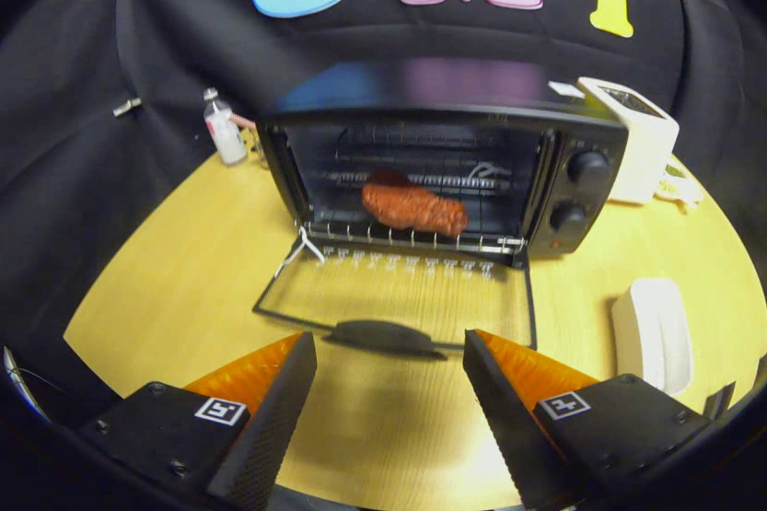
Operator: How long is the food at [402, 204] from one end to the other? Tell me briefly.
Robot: Roughly 11.1 cm.
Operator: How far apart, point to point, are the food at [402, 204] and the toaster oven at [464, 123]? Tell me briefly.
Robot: Straight line: 11.3 cm.
